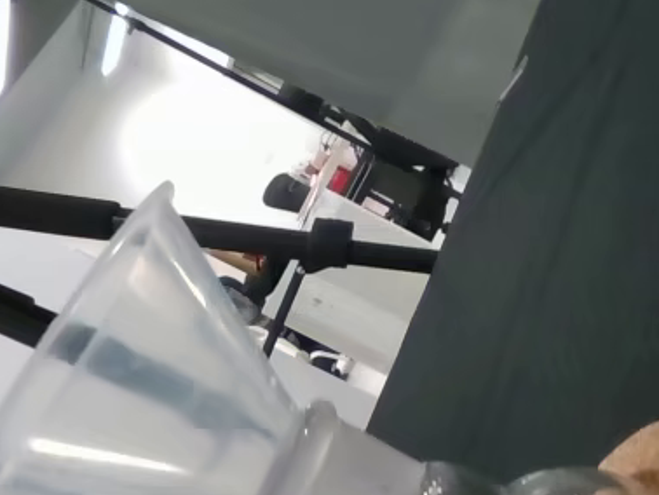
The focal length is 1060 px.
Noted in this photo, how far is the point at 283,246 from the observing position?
0.783 meters

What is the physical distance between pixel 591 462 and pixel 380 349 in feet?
8.024

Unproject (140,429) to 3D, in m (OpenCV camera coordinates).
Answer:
(-0.027, 0.027, 0.157)

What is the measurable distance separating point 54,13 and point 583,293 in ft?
18.015

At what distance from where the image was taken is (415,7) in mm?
1276

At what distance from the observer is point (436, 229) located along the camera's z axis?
132.36 inches

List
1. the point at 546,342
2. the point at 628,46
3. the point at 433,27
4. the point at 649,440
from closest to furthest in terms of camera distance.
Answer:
1. the point at 649,440
2. the point at 546,342
3. the point at 628,46
4. the point at 433,27

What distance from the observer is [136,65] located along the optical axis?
538.1 cm

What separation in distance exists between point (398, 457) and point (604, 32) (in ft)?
1.488

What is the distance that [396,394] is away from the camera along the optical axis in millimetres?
630

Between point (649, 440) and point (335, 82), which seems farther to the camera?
point (335, 82)

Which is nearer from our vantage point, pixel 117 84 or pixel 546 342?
pixel 546 342

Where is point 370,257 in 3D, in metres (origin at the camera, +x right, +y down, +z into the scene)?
(0.030, 0.007, 0.788)

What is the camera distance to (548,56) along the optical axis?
0.718 meters

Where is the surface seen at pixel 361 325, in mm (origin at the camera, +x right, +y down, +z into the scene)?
(81, 196, 2682)

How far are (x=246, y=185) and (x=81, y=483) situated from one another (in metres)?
5.148

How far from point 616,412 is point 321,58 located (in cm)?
117.3

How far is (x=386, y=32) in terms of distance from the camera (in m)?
1.336

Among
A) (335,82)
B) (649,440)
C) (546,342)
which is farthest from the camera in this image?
(335,82)

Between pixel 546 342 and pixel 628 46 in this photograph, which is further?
pixel 628 46

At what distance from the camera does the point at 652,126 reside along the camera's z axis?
1.321ft

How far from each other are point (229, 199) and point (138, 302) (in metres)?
5.141

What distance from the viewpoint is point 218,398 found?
0.164 metres
